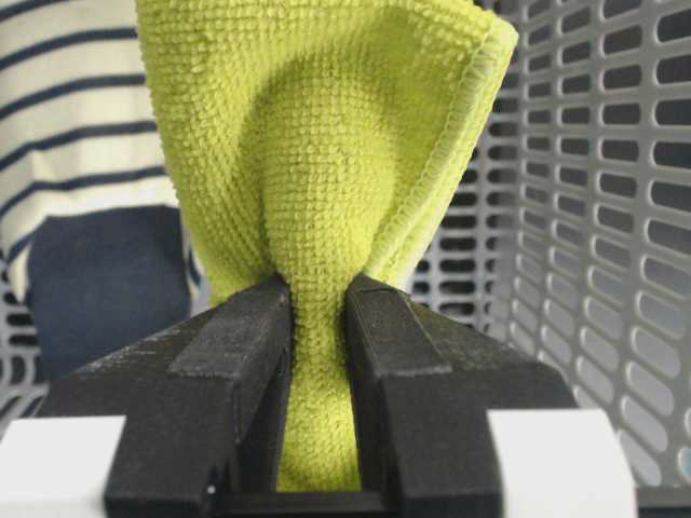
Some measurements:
the surface at (140,80) / the surface at (439,291) distance: 0.21 m
the surface at (153,318) / the surface at (29,359) distance: 0.08 m
the surface at (34,135) / the surface at (197,286) distance: 0.11 m
the surface at (34,135) camera distance: 0.32 m
closest to lens, the surface at (439,291) or the surface at (527,96): The surface at (527,96)
the surface at (153,318) distance from lens: 0.35 m
the surface at (140,80) camera range: 0.32 m
